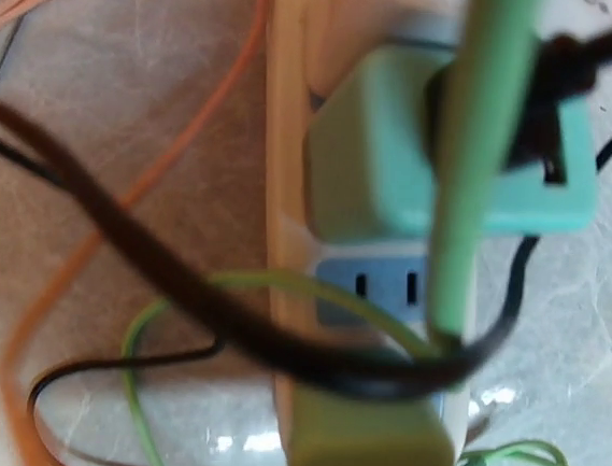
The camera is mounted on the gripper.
In this image, the depth of the spot at pixel (274, 237) is roughly 10.2 cm.
Subtracting the depth of the green plug at (366, 459) from that of the spot at pixel (37, 180) gives 6.3 cm.
Between the spot at pixel (296, 78) and the spot at pixel (480, 76), the one that lies farther from the camera is the spot at pixel (296, 78).
The camera is separated from the strip at (387, 286) by 10.1 cm.
The spot at pixel (11, 349) is at a depth of 11.9 cm.
The image puts the spot at pixel (224, 249) at a depth of 12.7 cm.
As the crow flies, the strip at (387, 286) to the green plug at (366, 459) is 5.0 cm.
